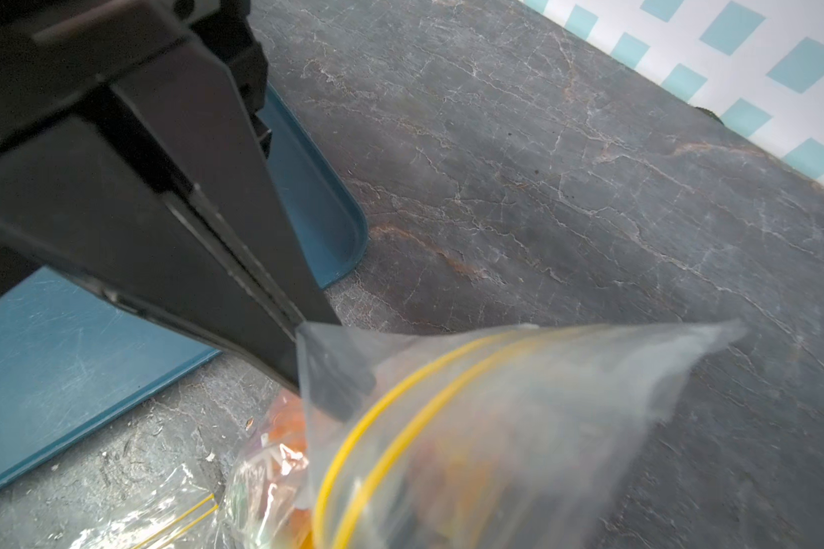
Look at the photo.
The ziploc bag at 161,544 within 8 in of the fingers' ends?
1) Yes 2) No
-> 1
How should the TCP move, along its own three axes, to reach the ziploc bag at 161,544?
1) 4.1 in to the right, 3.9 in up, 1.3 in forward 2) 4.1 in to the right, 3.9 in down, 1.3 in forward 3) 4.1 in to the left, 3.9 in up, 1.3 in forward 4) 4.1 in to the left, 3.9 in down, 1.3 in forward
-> 4
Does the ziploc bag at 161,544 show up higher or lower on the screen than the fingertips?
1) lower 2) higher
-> 1
